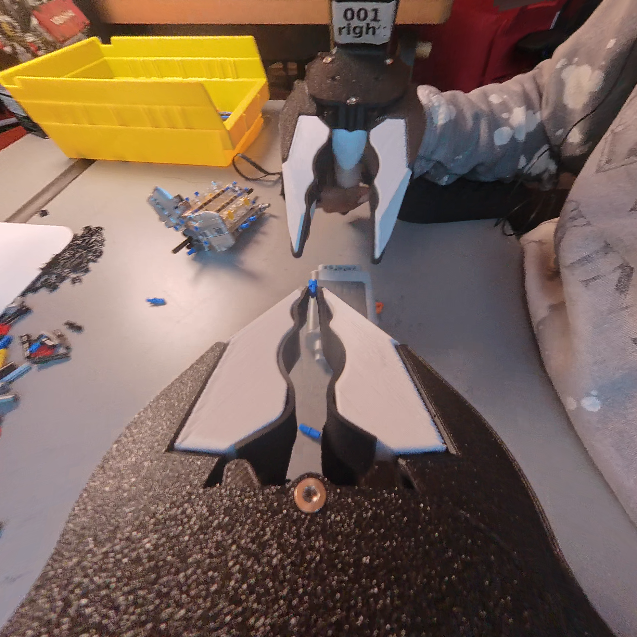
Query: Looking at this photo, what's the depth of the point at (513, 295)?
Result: Depth: 263mm.
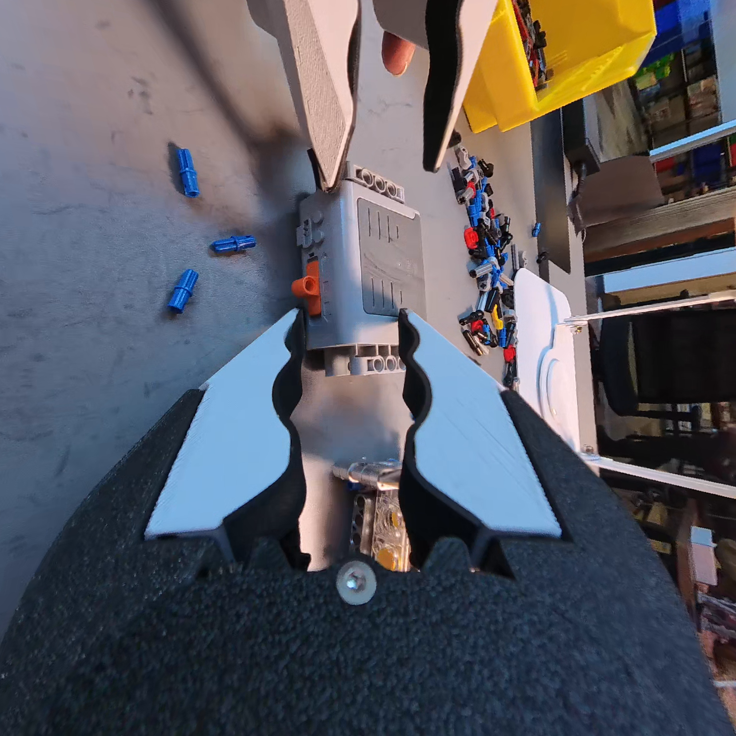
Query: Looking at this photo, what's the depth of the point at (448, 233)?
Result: Depth: 249mm.
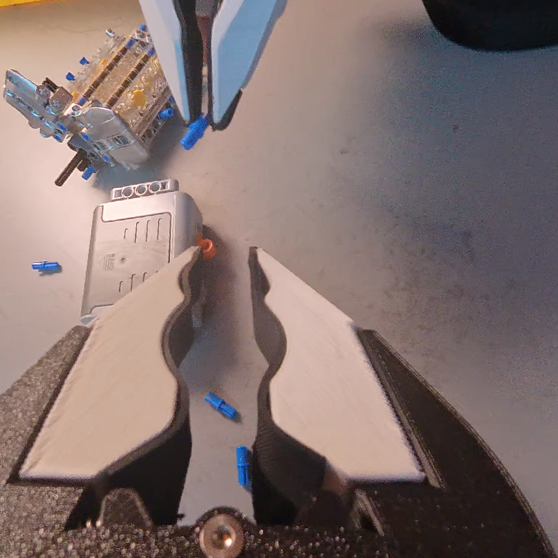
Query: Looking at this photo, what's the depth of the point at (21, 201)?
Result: Depth: 245mm.
